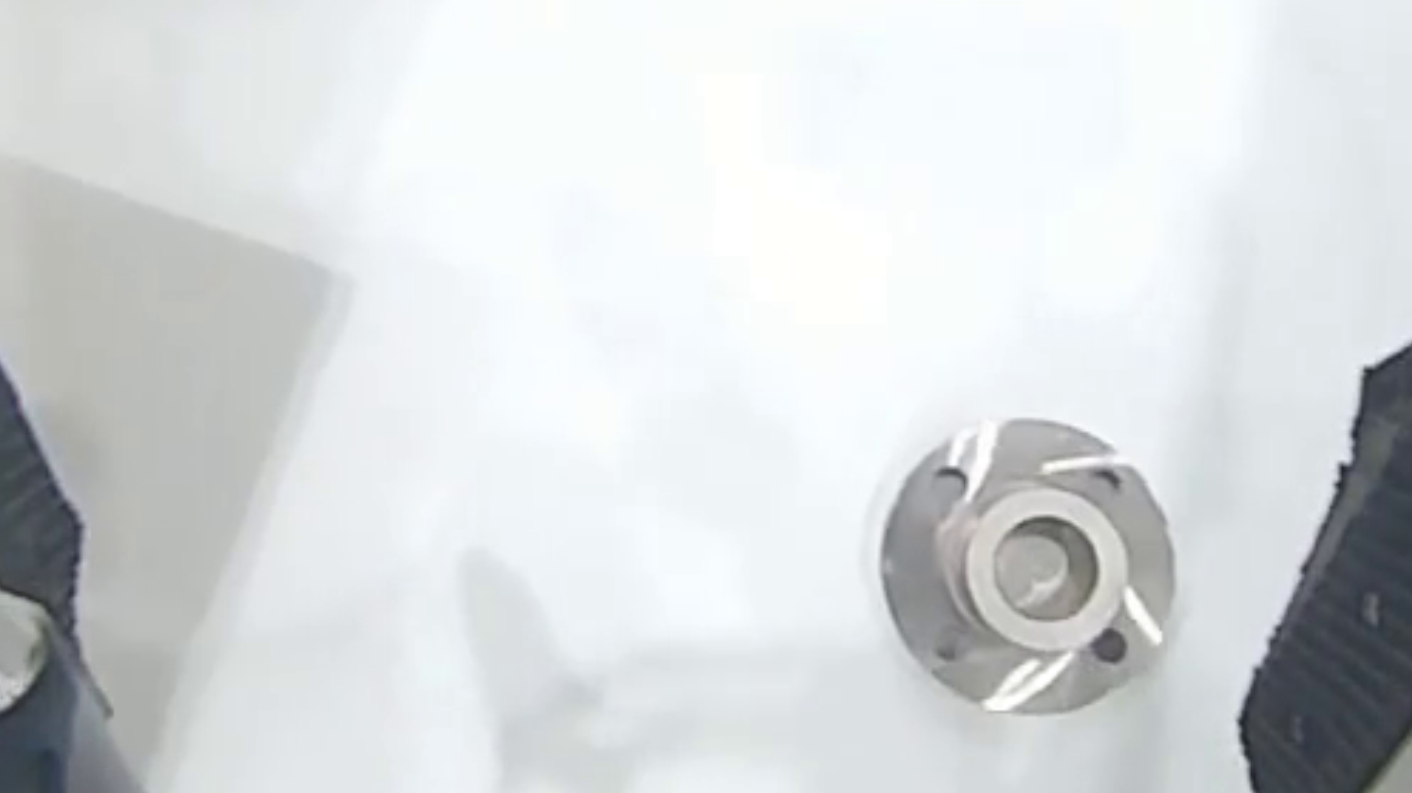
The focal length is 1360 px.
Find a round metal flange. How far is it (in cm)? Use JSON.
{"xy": [1021, 547], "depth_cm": 26.1}
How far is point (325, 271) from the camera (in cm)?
29.5
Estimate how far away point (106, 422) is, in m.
0.290
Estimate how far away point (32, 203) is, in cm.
30.0
